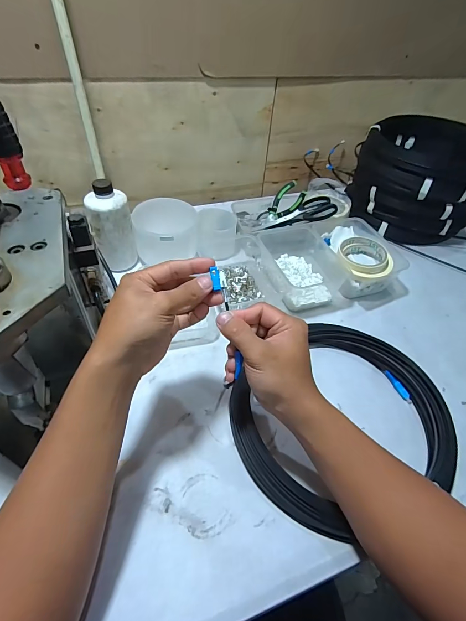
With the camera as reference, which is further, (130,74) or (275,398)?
(130,74)

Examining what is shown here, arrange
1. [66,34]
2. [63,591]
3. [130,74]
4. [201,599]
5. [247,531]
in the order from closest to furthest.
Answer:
1. [63,591]
2. [201,599]
3. [247,531]
4. [66,34]
5. [130,74]

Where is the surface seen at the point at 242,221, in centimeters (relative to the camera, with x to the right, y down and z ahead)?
(2.2, -20.0, 72.0)

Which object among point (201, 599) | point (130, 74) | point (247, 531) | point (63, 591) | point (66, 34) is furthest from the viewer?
point (130, 74)

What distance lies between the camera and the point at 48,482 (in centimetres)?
25.1

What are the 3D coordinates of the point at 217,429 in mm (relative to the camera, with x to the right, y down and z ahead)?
(-21, 158, 426)

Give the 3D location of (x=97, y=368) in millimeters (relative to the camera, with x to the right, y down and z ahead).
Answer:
(-114, 49, 272)

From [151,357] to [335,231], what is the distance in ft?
1.66

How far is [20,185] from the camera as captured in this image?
15.72 inches

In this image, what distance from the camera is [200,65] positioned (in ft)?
2.36

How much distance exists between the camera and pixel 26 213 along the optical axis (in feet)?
1.18

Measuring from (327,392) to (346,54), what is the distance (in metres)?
0.81

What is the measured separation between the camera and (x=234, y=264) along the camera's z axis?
2.139 feet

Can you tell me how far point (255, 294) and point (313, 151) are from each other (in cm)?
59.7

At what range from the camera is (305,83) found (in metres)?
0.81

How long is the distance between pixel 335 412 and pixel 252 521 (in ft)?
0.51

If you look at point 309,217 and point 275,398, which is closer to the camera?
point 275,398

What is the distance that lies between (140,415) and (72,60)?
2.046 ft

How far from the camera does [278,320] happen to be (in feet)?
1.08

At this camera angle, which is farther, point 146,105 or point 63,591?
point 146,105

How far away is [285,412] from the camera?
0.31 m

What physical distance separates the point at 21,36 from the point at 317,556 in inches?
39.00

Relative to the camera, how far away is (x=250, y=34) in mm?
700
